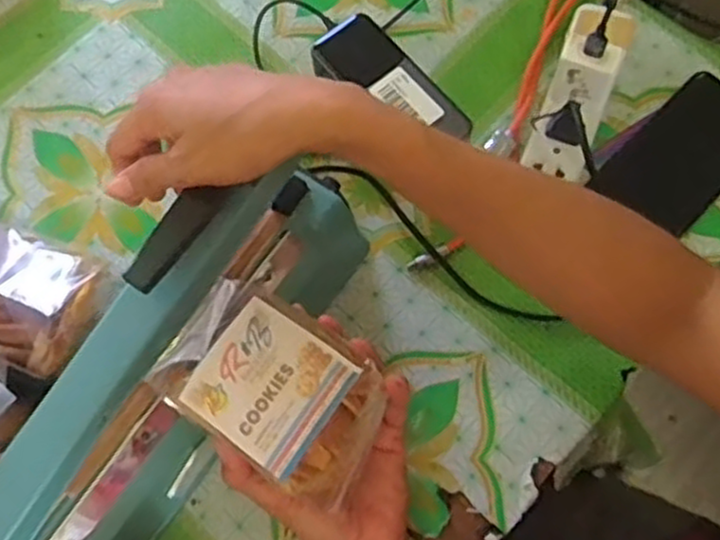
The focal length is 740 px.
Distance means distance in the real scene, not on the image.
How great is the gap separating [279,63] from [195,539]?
0.367 metres

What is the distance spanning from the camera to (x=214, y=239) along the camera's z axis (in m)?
0.406

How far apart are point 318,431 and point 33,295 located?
187mm

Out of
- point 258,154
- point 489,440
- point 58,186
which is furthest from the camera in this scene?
point 58,186

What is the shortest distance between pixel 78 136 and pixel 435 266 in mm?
294

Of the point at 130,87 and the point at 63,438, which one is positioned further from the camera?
the point at 130,87

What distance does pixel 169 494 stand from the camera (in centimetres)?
47.0

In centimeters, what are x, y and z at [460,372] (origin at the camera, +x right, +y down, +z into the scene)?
(7.0, 7.1, 51.6)

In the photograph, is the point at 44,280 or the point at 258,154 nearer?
the point at 258,154

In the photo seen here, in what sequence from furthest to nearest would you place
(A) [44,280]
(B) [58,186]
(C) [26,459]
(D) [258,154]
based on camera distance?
(B) [58,186] > (A) [44,280] > (C) [26,459] > (D) [258,154]

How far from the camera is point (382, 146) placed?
1.150 feet

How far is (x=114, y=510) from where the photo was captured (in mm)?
456

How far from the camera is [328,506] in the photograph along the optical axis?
1.375 feet

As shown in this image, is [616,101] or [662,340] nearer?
[662,340]

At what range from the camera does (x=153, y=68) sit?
1.981 ft

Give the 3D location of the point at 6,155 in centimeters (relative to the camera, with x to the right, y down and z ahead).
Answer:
(-27.4, -8.8, 57.7)

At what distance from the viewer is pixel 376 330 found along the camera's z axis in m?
0.535

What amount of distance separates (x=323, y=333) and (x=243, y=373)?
0.048 m

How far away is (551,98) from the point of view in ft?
1.830

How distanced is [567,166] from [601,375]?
0.152 meters

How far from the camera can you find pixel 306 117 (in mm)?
344

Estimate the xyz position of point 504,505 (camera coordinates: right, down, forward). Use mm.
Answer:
(94, 153, 483)

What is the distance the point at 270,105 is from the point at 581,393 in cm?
29.7
